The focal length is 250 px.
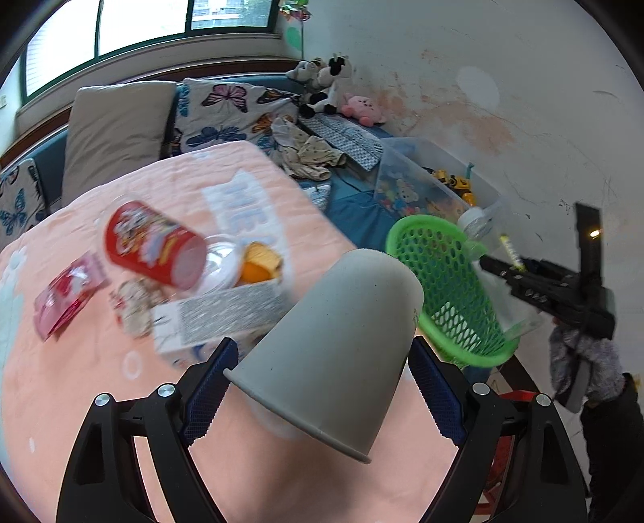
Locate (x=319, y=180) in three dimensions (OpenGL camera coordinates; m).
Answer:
(-0.006, 0.367, -0.927)

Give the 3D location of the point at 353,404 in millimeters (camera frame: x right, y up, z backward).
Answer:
(11, -44, -75)

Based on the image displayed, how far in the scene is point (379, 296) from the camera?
0.102 m

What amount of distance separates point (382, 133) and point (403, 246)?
817 mm

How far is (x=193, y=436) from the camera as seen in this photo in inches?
2.40

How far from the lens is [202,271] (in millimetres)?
232

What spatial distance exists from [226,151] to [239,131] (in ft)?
2.024

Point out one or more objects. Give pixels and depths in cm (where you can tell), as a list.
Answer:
- pink wrapper [69,294]
- grey paper cup [342,334]: 8.9 cm
- red can [153,250]: 18.0 cm
- bottle [475,225]: 25.3 cm
- basket [443,274]: 46.3 cm
- stained wall [523,121]

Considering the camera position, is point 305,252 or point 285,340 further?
point 305,252

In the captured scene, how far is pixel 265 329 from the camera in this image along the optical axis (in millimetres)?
173

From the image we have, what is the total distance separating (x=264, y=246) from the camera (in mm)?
275

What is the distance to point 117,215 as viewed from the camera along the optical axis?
0.597ft

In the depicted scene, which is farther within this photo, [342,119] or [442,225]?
[342,119]

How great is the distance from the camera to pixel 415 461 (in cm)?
17.1

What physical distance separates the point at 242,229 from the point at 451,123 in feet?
3.071

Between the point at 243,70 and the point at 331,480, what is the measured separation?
1.683 m

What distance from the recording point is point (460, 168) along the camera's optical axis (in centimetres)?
80.5

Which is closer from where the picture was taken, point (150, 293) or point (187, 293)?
point (150, 293)
